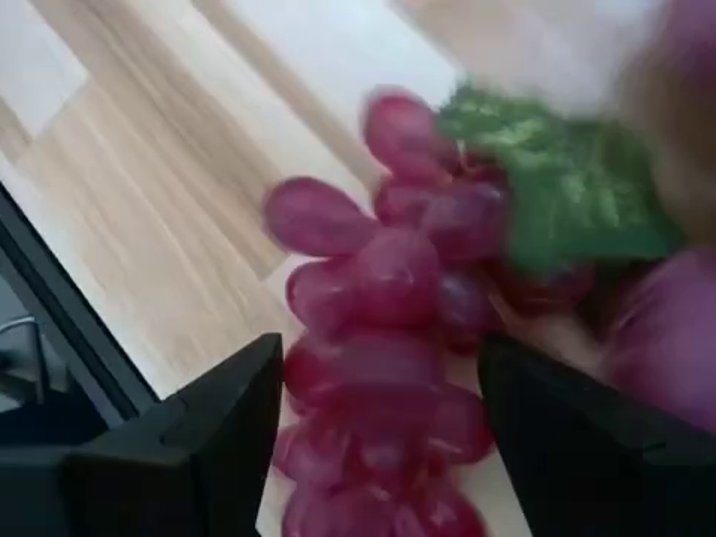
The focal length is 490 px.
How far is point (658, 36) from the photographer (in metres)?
0.14

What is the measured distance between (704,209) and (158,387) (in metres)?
0.18

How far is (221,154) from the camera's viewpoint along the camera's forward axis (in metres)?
0.17

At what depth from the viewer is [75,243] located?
0.18m

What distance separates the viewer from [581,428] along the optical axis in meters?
0.07

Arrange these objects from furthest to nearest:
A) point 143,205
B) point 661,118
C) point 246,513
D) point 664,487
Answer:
point 143,205 → point 661,118 → point 246,513 → point 664,487

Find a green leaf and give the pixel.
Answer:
[572,194]

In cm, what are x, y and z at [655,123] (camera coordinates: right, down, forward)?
(8.2, -4.0, 13.6)

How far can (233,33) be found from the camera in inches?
6.74

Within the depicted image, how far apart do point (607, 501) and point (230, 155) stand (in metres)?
0.15

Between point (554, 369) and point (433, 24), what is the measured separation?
117 mm

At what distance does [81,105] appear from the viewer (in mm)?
188

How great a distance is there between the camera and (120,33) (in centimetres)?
18.5

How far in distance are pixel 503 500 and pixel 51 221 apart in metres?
0.19

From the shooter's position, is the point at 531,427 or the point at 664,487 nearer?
the point at 664,487

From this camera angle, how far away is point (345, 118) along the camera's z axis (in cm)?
15.9

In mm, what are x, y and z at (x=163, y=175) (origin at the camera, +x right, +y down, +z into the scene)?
(-72, -35, 176)

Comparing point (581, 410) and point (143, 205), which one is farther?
point (143, 205)
